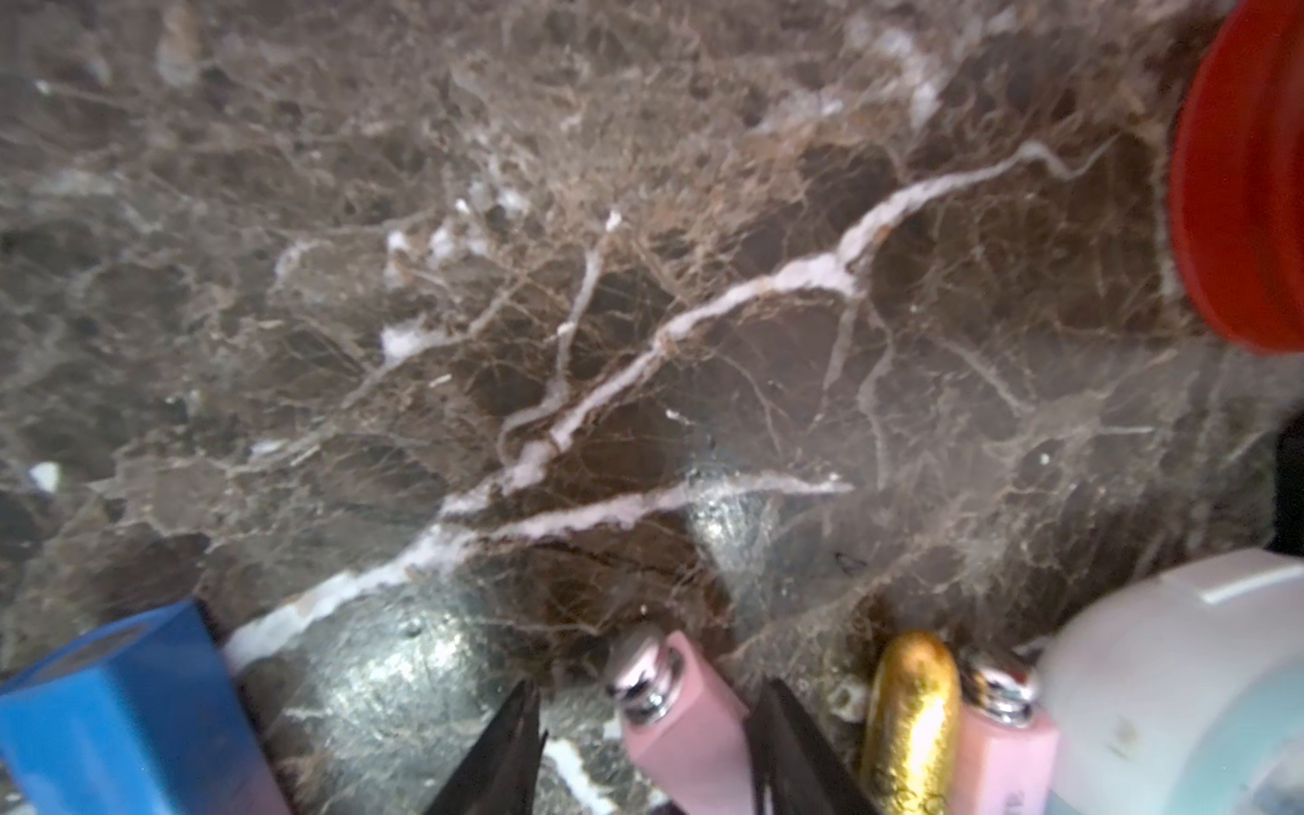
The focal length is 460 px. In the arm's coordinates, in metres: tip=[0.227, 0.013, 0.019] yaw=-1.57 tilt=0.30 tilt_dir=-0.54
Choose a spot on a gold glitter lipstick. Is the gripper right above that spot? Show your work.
Gold glitter lipstick: at (907, 759)
Where the gripper would land: (650, 670)
Offset right in the picture ≈ 0.059 m
Offset up in the picture ≈ -0.026 m
Picture right, in the arm's axes = (cos(yaw), sin(yaw)) = (cos(-1.57), sin(-1.57)) = (0.001, -1.000)
Picture up, in the arm's axes = (-sin(yaw), cos(yaw)) = (1.000, 0.001)
Move = offset right · picture right + offset up · picture up = 0.059 · (0.001, -1.000) + (-0.026) · (1.000, 0.001) = (-0.026, -0.059) m
Goal = tip + move = (0.227, 0.013) + (-0.026, -0.059) = (0.201, -0.046) m
Length of the move = √((-0.026)² + (-0.059)²) = 0.064 m
Lined up (within 0.02 m)? 0.064 ≥ 0.02, so no
